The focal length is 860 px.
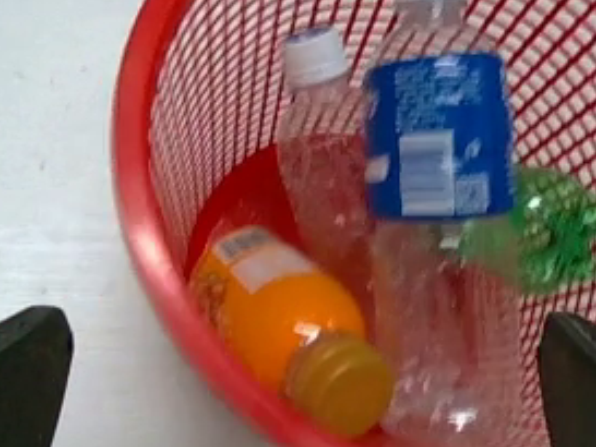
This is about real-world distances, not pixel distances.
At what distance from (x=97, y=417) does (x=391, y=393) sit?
0.177 meters

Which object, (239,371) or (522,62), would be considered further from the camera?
(522,62)

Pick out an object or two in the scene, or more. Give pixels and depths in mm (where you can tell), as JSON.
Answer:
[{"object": "green bottle", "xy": [549, 225], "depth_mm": 419}, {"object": "blue-label bottle", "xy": [435, 138], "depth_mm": 363}, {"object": "plain clear bottle", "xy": [326, 171]}, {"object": "orange bottle", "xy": [282, 323], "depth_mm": 383}]

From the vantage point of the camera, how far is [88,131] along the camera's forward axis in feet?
1.659

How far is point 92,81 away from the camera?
0.515 m

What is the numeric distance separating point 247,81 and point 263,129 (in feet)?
0.191

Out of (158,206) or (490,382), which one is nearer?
(158,206)

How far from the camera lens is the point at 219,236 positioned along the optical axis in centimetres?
48.5

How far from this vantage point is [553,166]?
1.457 feet

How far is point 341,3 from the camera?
432 millimetres

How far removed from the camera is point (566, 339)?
0.132 metres

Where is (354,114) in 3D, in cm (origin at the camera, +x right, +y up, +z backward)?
(2.7, 5.1, -40.2)

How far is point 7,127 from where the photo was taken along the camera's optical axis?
49.7 cm

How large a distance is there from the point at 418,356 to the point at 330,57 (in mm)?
145

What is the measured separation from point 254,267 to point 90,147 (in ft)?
0.490

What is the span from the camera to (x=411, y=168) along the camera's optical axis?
1.210ft

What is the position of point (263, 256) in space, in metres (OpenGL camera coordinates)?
(-0.017, -0.016, -0.418)

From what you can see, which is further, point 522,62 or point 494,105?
point 522,62
